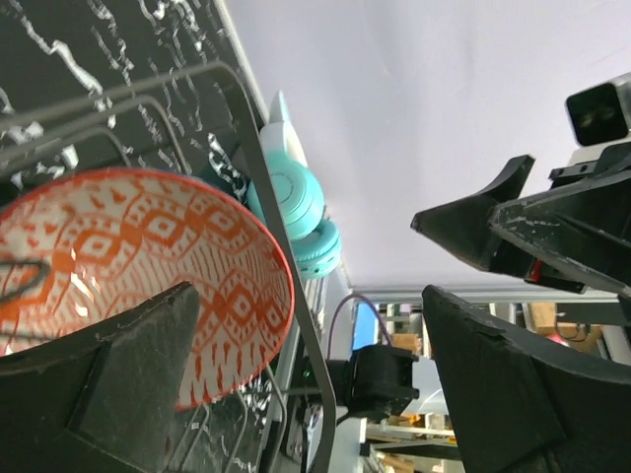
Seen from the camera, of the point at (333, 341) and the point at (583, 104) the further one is the point at (333, 341).
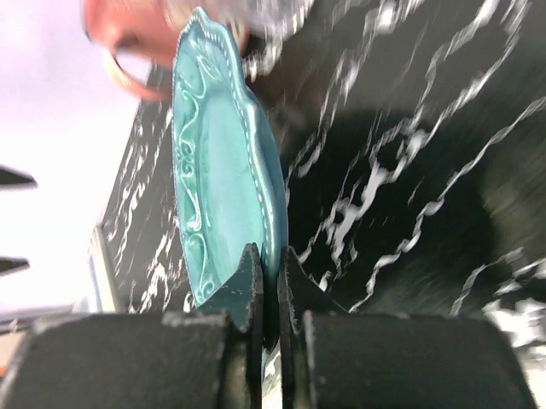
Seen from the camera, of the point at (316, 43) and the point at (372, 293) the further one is the point at (316, 43).
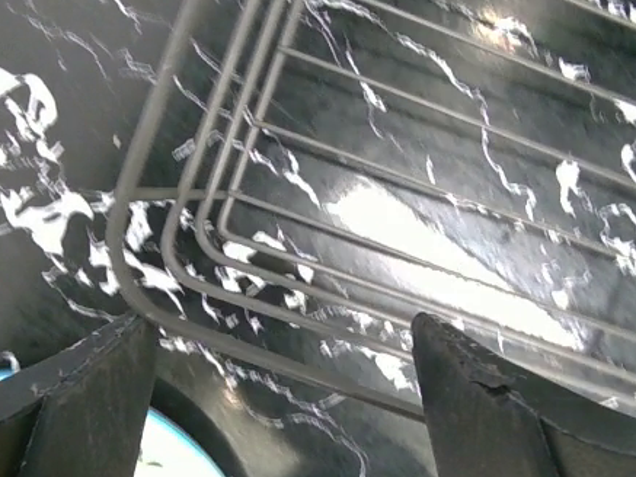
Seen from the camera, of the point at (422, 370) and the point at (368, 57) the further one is the point at (368, 57).
